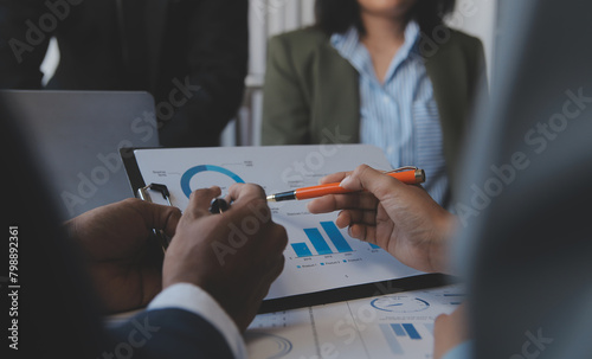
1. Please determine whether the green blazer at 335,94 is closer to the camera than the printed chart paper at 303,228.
no
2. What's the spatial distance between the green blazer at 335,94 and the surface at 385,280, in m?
They're about 0.56m apart.
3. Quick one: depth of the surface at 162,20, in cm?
Around 107cm.
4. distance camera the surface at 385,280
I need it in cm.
Its depth is about 61cm.
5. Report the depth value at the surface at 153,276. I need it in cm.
56cm.
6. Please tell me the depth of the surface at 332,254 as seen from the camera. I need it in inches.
Looks like 25in.
